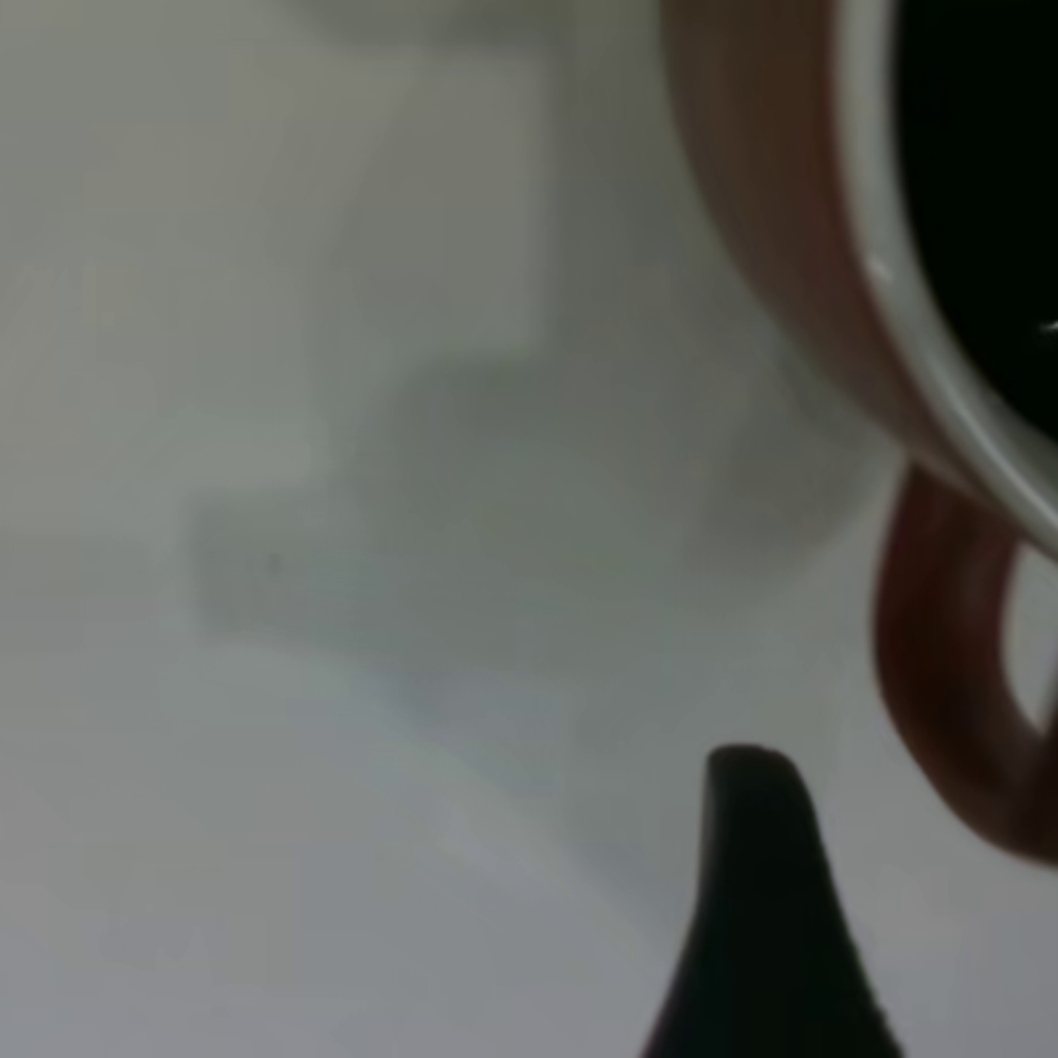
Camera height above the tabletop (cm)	17
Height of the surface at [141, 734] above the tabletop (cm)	0
